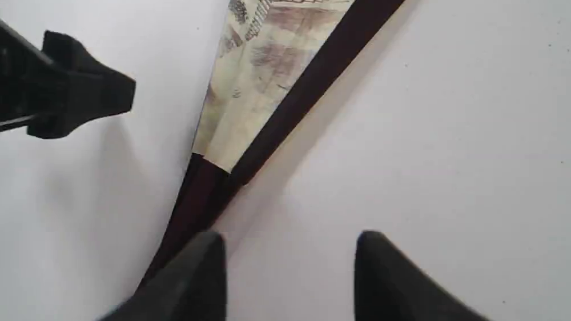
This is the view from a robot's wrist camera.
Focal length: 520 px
Query: How much does the wrist need to advance for the fingertips to be even with the fan paper at column 265, row 64? Answer in a sentence.
Result: Depth-wise, along the approach, the fan paper at column 265, row 64 lies in front of the fingers by 8.6 in.
Query: gripper to the fan paper at column 265, row 64: go left or go right? Answer in a sentence.
Result: Horizontally, the fan paper at column 265, row 64 is offset from the gripper to the left.
Query: What is the vertical displacement of the fan paper at column 265, row 64 from the gripper axis in the end effector's frame? Answer in a sentence.
Result: In the wrist camera image, the vertical offset of the fan paper at column 265, row 64 from the gripper's pointing line is 0.3 in up.
